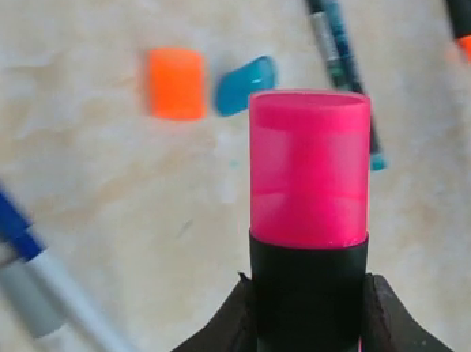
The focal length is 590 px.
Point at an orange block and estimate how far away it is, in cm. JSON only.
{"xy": [179, 98], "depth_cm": 27.5}
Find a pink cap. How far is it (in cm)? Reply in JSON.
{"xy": [306, 124], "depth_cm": 11.5}
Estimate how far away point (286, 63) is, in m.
0.347
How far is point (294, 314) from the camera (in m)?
0.129
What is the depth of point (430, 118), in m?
0.452
